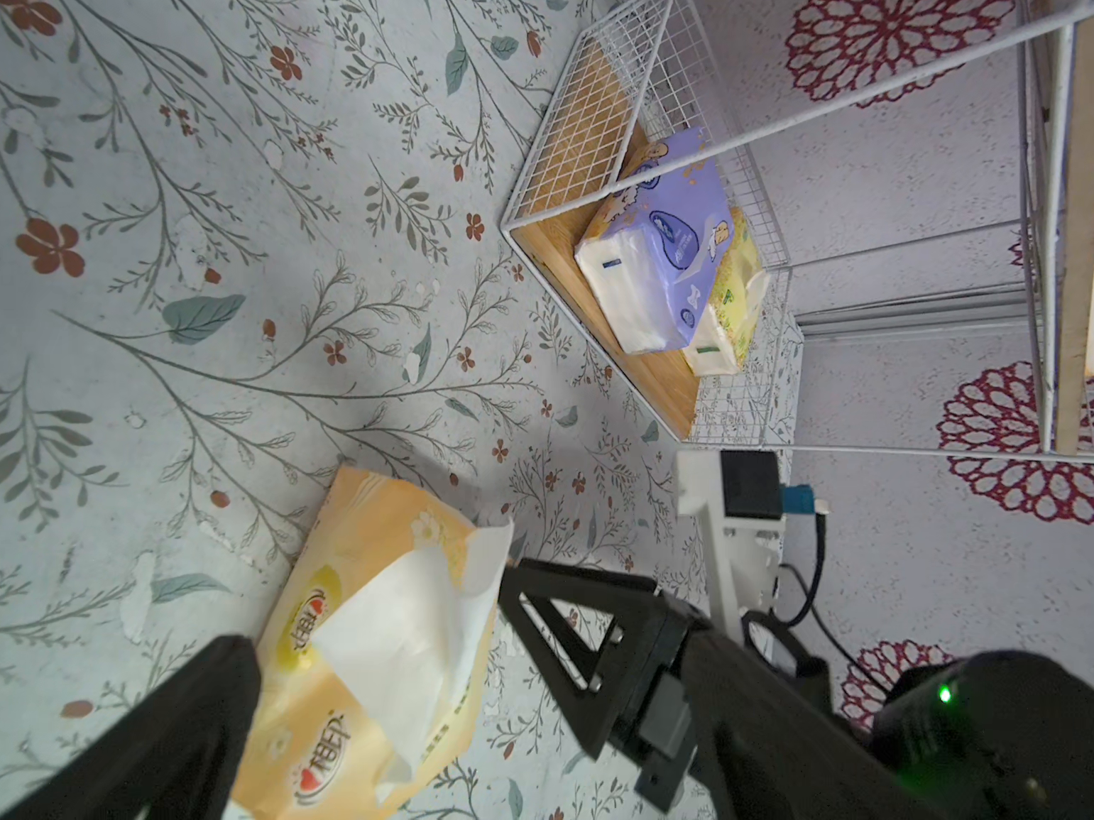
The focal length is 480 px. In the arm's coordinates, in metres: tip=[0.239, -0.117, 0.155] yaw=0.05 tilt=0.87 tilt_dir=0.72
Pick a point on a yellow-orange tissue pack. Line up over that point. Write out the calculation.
Yellow-orange tissue pack: pixel (371, 649)
Going straight down, the gripper lands at: (243, 523)
Error right in the picture ≈ 0.019 m
Error up in the picture ≈ -0.029 m
Picture right, in the arm's axes = (cos(yaw), sin(yaw)) = (cos(0.05), sin(0.05)) = (0.999, 0.050)
Picture up, in the arm's axes = (-sin(yaw), cos(yaw)) = (-0.050, 0.999)
Move = error right × picture right + error up × picture up = 0.019 × (0.999, 0.050) + (-0.029) × (-0.050, 0.999) = (0.020, -0.028) m
Goal = tip + move = (0.239, -0.117) + (0.020, -0.028) = (0.259, -0.145) m
Distance to move = √(0.020² + (-0.028)²) = 0.034 m
Lined up before moving (within 0.02 m)? 0.034 ≥ 0.02, so no
